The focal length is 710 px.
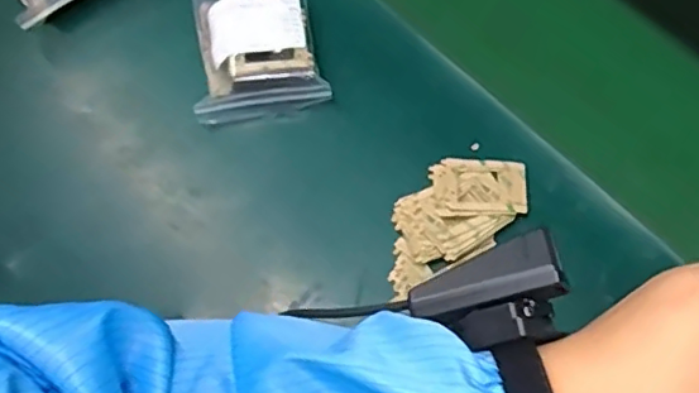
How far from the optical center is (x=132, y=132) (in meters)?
0.51

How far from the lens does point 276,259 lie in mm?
456

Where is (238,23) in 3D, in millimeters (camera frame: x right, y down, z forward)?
(-71, -115, 497)

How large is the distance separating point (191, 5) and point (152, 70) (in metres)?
0.06

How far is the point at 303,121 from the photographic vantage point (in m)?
0.49

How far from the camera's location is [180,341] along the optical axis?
34.4 cm

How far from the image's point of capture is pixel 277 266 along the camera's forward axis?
453 millimetres

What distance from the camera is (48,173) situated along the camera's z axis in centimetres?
51.5

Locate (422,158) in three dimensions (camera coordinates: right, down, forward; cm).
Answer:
(5.0, -2.4, 46.2)

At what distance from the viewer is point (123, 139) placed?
1.677 feet

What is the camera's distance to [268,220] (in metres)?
0.47

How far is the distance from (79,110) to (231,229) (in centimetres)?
14.9

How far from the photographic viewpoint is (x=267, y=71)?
48.4 cm

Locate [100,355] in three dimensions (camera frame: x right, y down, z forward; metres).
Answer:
(-0.100, 0.066, 0.303)

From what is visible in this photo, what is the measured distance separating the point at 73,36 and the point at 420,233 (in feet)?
0.98

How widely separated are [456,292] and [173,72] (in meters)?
0.31
